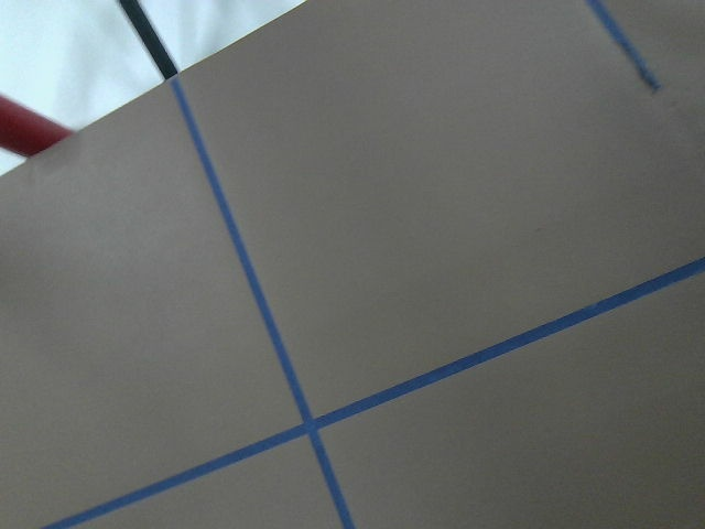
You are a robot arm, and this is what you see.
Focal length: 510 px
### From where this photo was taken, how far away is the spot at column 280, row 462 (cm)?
46.0 cm

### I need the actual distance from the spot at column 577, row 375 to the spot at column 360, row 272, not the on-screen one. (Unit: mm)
200 mm

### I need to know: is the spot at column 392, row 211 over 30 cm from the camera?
yes

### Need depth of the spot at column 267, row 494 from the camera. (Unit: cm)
45.8 cm

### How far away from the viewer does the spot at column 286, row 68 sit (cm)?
51.2 cm

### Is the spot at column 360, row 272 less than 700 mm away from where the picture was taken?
yes

